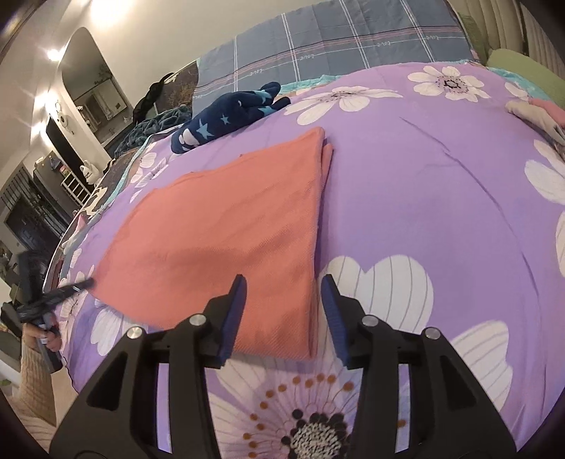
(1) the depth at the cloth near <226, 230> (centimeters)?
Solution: roughly 22.5 cm
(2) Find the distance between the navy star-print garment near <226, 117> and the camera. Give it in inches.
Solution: roughly 16.5 in
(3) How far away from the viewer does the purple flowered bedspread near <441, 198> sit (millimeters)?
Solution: roughly 137 mm
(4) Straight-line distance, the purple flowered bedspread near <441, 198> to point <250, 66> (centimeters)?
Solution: roughly 108.0 cm
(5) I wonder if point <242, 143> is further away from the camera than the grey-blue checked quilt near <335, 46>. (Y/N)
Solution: N
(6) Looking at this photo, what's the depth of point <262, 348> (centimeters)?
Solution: roughly 13.0 cm
